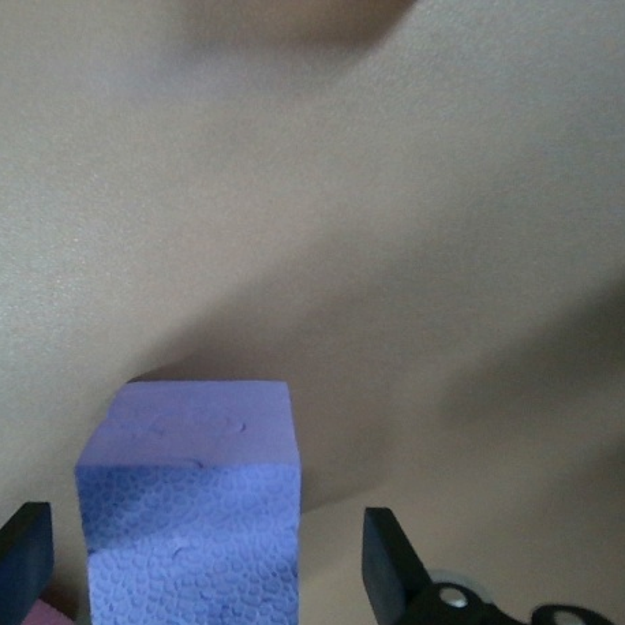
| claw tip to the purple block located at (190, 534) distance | 0.027 m |
